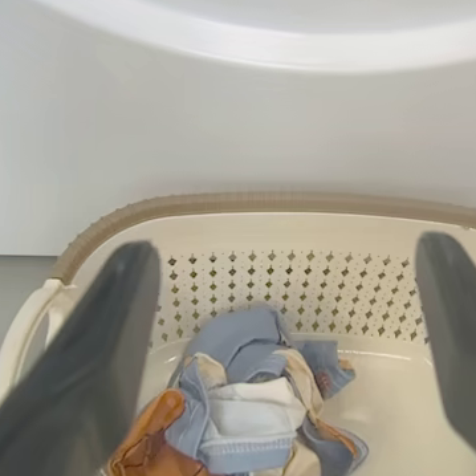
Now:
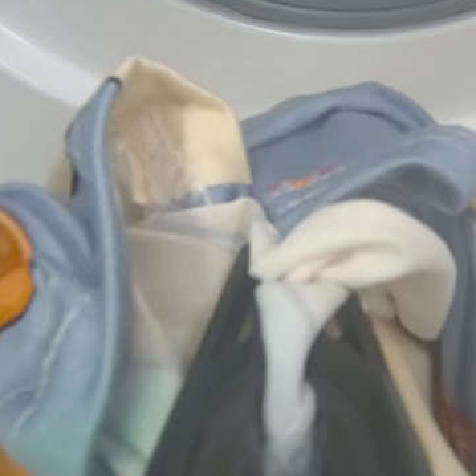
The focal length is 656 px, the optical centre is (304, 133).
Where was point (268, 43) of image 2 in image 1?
out of view
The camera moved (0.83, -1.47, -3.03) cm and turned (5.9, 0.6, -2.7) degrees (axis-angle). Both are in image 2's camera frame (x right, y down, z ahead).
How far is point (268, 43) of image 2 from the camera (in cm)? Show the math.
Same point in image 1: out of view, so can't triangulate
Depth by eye: about 32.8 cm
